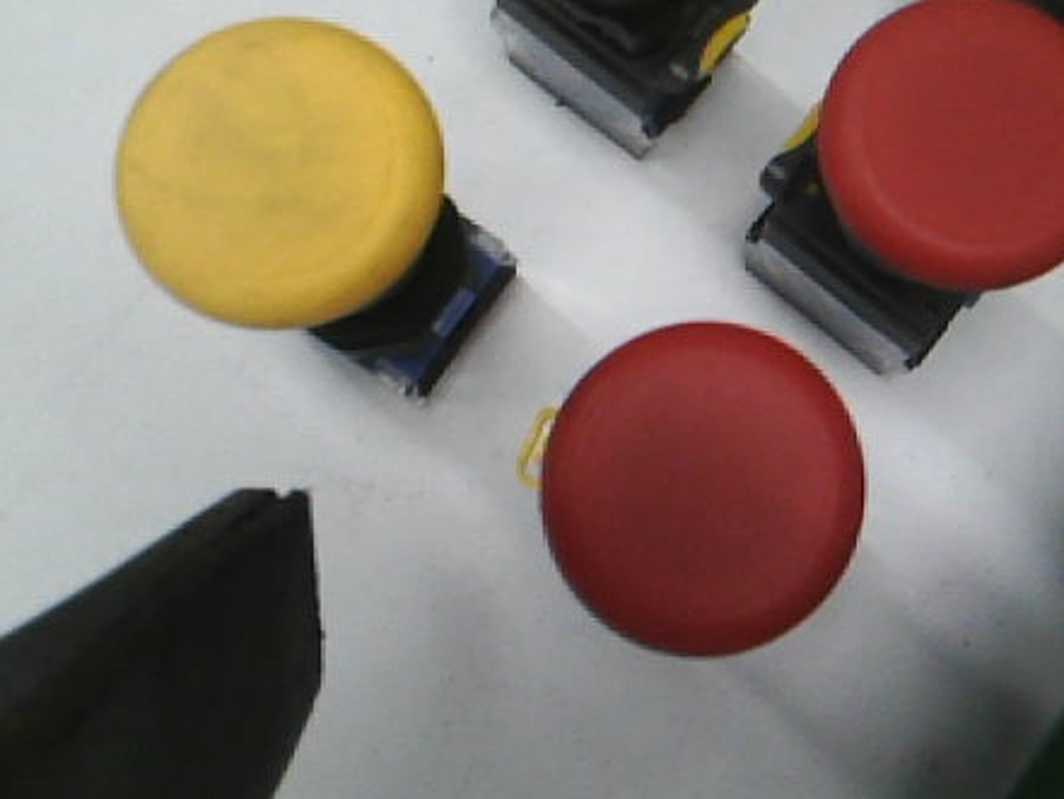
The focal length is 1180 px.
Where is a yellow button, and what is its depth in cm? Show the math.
Pixel: (281, 158)
Edge pixels: (119, 173), (442, 173)
Apparent span = 442 − 119 = 323 px
Real span ≈ 3.7 cm
Depth = focal length × real span / apparent span = 1180 × 3.7 / 323 = 13.5 cm
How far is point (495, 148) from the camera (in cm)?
22.1
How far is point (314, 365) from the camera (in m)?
0.211
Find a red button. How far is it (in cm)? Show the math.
Pixel: (703, 459)
Edge pixels: (703, 324), (703, 652)
Apparent span = 652 − 324 = 328 px
Real span ≈ 3.8 cm
Depth = focal length × real span / apparent span = 1180 × 3.8 / 328 = 13.7 cm
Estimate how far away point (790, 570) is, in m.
0.136
